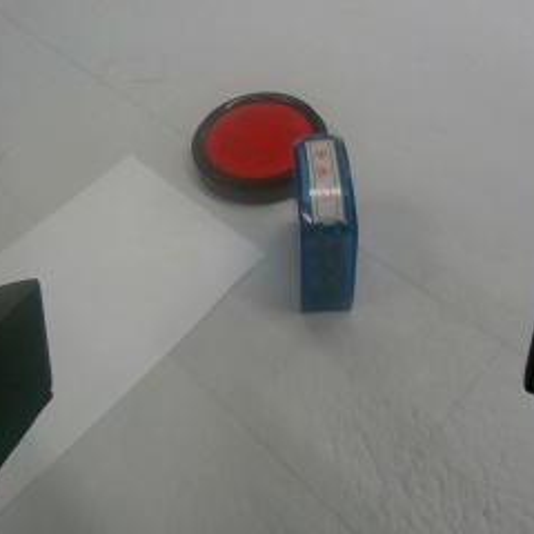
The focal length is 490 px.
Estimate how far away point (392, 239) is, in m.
0.219
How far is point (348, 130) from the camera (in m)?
0.260
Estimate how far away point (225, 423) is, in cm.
18.3
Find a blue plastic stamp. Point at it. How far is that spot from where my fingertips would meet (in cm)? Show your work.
Where the fingertips would meet: pixel (279, 294), depth ≈ 11.2 cm
Blue plastic stamp: pixel (323, 167), depth ≈ 17.0 cm
Ahead = object depth - fingertip depth = 17.0 - 11.2 = 5.8 cm
Right of the fingertips ≈ 2.0 cm
Down from the fingertips ≈ -4.1 cm
Total distance = sqrt(ahead^2 + right^2 + down^2) = sqrt(5.8^2 + 2.0^2 + (-4.1)^2) = 7.4 cm
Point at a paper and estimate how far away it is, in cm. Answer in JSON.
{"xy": [136, 261], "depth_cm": 22.9}
